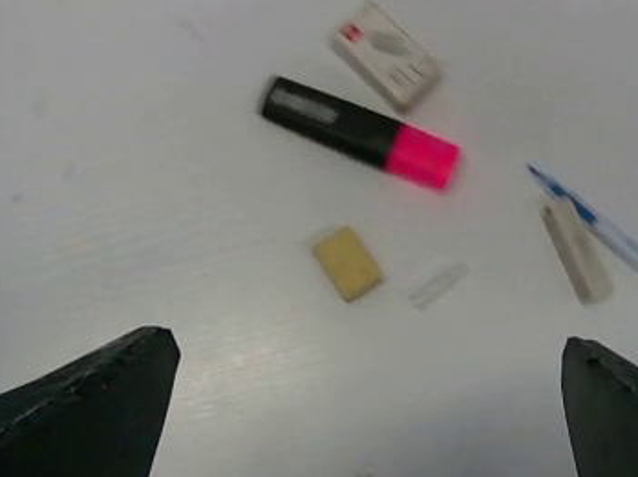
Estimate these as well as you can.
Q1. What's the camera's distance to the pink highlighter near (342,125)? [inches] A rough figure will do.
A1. Approximately 14 in

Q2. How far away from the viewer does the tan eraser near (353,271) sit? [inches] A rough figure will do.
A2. Approximately 14 in

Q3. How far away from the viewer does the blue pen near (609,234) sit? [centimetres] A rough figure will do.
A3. Approximately 38 cm

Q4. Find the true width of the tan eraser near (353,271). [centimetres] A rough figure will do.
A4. Approximately 2 cm

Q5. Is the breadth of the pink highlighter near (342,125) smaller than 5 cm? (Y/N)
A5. Y

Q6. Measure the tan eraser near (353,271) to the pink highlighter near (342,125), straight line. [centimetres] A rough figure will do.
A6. Approximately 8 cm

